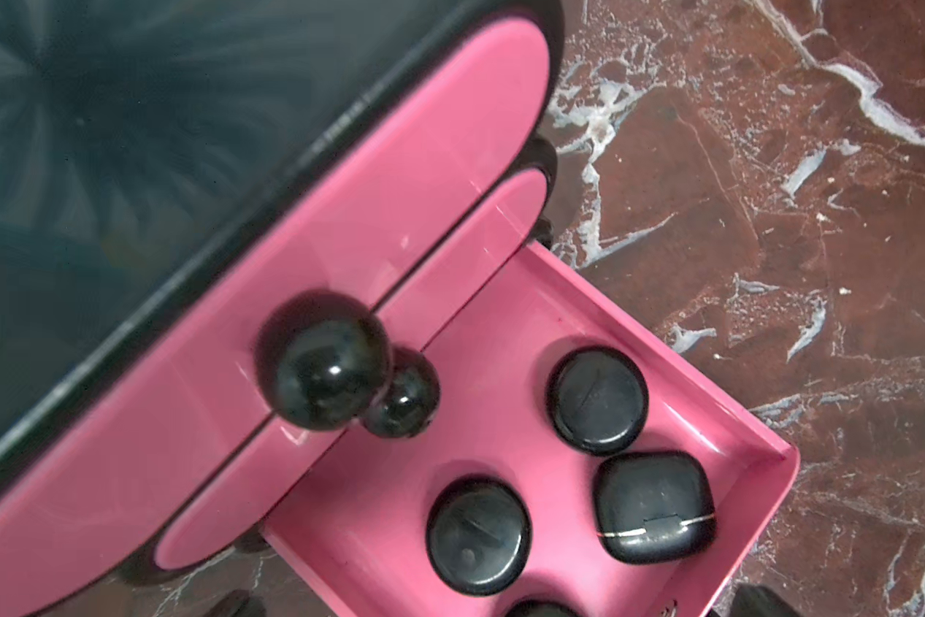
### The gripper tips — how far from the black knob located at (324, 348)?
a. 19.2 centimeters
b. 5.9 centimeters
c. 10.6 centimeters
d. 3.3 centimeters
b. 5.9 centimeters

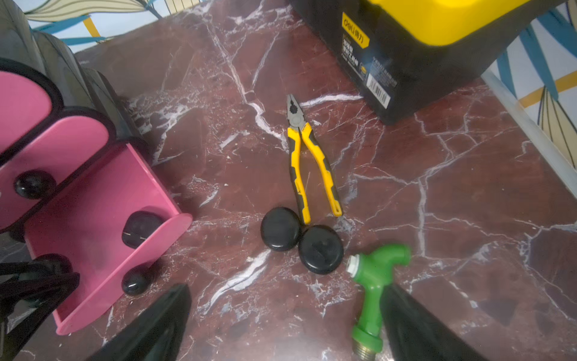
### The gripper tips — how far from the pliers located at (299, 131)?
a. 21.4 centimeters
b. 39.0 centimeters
a. 21.4 centimeters

